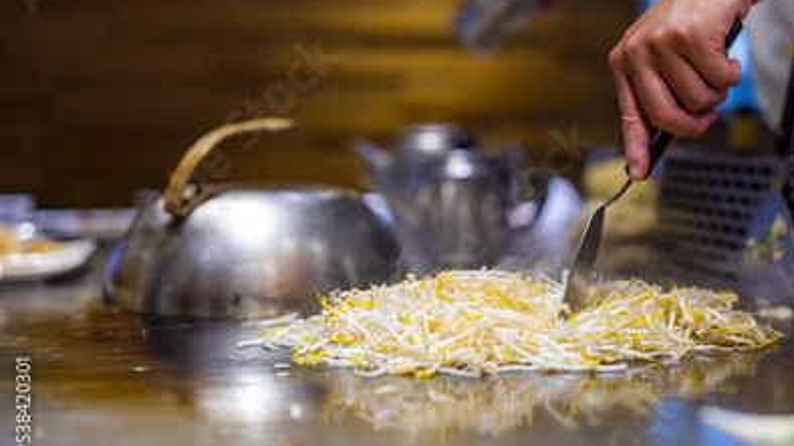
- the black spatula handle at (662, 134) maximum length (mm): 139
- the metal spatula at (772, 202) distance from lens (mm): 1207
- object length the pile of bean sprouts (mm): 380
